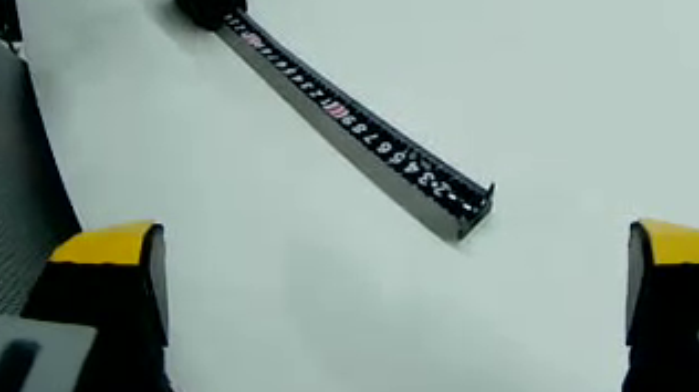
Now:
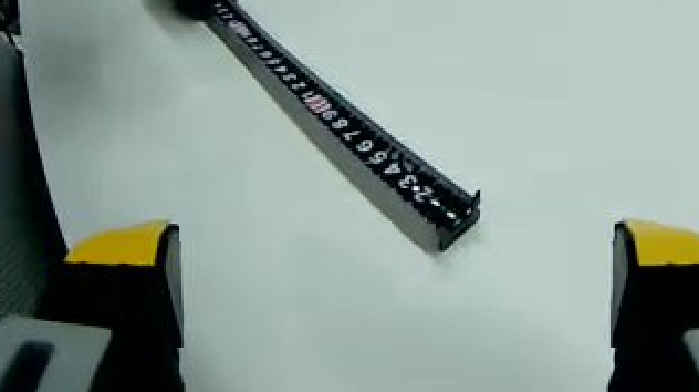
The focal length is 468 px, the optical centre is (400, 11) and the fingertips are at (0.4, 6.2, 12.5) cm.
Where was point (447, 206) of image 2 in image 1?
[463, 199]
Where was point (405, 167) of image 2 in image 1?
[423, 165]
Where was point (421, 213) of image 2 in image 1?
[441, 206]
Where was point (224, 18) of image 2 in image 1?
[236, 29]
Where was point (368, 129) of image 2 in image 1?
[386, 133]
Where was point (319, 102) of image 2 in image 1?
[338, 109]
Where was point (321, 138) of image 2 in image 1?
[342, 141]
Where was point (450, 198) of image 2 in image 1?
[465, 192]
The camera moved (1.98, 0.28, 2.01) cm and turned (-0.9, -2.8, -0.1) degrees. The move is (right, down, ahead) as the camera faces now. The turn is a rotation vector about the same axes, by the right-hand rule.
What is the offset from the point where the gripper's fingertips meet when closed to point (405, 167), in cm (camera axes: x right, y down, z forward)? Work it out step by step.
Match in image 1: (423, 165)
Lens distortion: small
Corrected for the turn = (423, 165) rotated by (0.9, 2.8, 0.1) degrees = (446, 157)
Shift in x = 446 - 405 = 41 px
Pixels from centre = 446 - 400 = 46 px
Depth = (focal length * move right - pixels from centre * move ahead) / shift = (468 * 1.98 - 46 * 2.01) / 41 = (926.64 - 92.46) / 41 = 834.18 / 41 = 20.3 cm
Right of the camera ≈ 0.3 cm
Down from the camera ≈ 7.0 cm
Offset = (right, down, depth) - fingertips = (0.3, 7.0, 20.3) - (0.4, 6.2, 12.5) = (-0.1, 0.8, 7.8) cm
Between the fingers? no
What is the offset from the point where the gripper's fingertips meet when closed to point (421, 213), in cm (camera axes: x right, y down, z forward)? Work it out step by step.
Match in image 1: (441, 206)
Lens distortion: small
Corrected for the turn = (441, 206) rotated by (0.9, 2.8, 0.1) degrees = (463, 199)
Shift in x = 463 - 421 = 42 px
Pixels from centre = 463 - 400 = 63 px
Depth = (focal length * move right - pixels from centre * move ahead) / shift = (468 * 1.98 - 63 * 2.01) / 42 = (926.64 - 126.63) / 42 = 800.01 / 42 = 19.0 cm
Right of the camera ≈ 0.9 cm
Down from the camera ≈ 8.8 cm
Offset = (right, down, depth) - fingertips = (0.9, 8.8, 19.0) - (0.4, 6.2, 12.5) = (0.5, 2.6, 6.5) cm
Between the fingers? no
